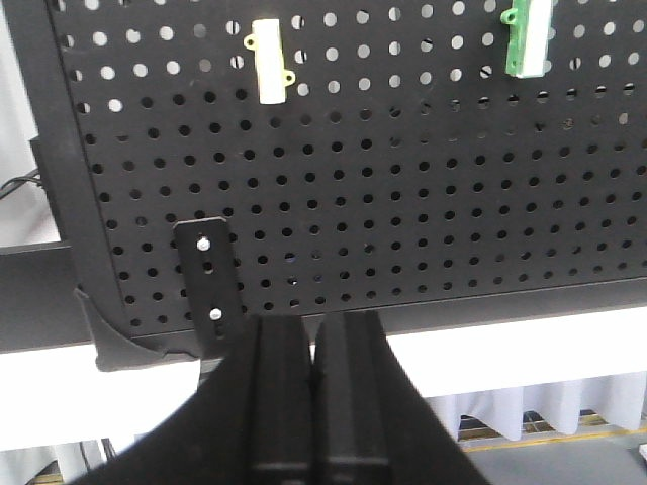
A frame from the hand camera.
> From this vantage point, how far off is the green-tipped switch at (528, 38)? Reply in plain English.
About 242 mm.
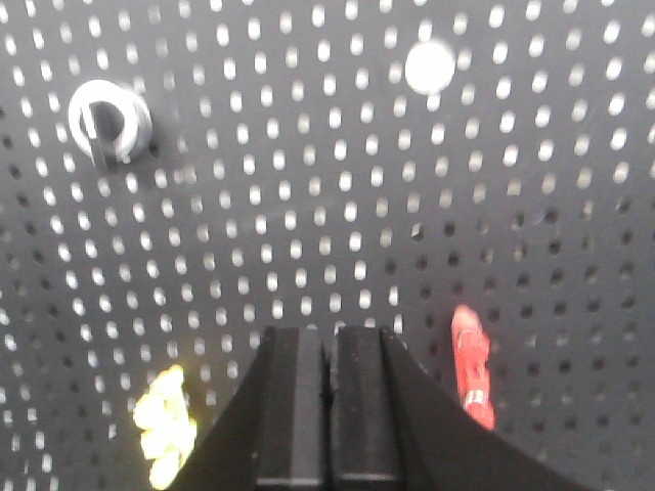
> From this vantage point, how far off is the toggle switch at (108, 122)? Reply in plain English.
About 253 mm.
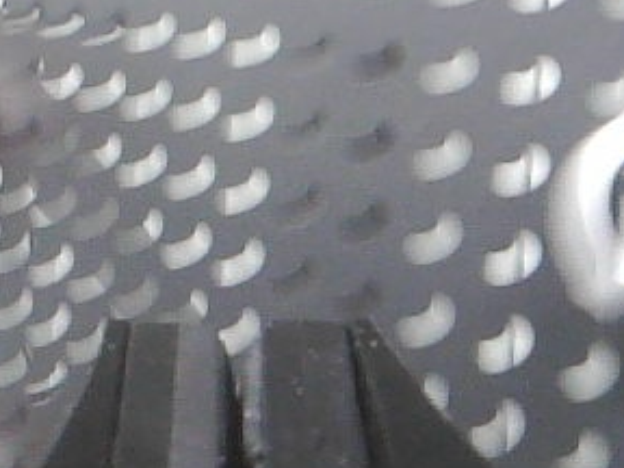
> From this vantage point, how far off is pixel (616, 267)? Reply in plain English.
About 174 mm.
